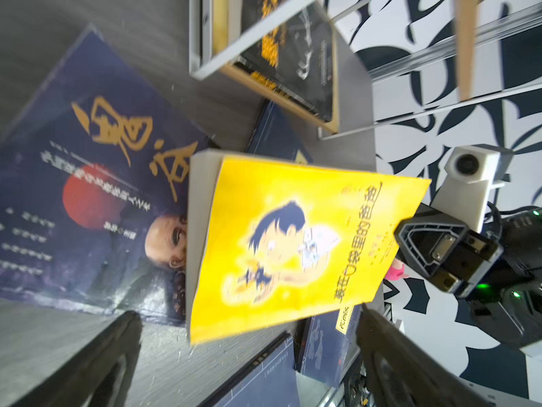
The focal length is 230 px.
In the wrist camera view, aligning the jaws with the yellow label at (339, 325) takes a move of 0.163 m to the right and 0.277 m down.
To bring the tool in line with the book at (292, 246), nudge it right.
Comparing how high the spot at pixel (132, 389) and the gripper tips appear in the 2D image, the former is lower.
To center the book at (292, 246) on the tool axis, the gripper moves 0.036 m to the right and 0.023 m down.
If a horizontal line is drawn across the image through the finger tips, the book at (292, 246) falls above it.
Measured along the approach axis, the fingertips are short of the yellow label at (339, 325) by 0.194 m.
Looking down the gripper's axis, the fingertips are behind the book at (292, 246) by 0.077 m.
